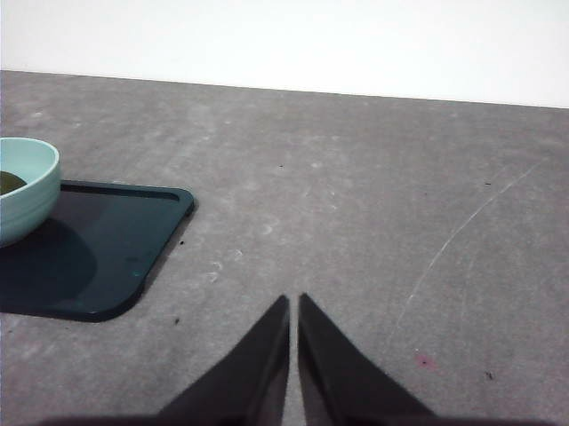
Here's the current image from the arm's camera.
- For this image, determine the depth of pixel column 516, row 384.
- That's 9.1 inches.
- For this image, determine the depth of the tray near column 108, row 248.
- That's 12.5 inches.
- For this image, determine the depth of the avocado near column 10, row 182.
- That's 12.2 inches.
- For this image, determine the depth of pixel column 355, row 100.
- That's 25.6 inches.
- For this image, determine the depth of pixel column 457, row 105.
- That's 25.2 inches.
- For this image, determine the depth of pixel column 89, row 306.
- That's 10.4 inches.
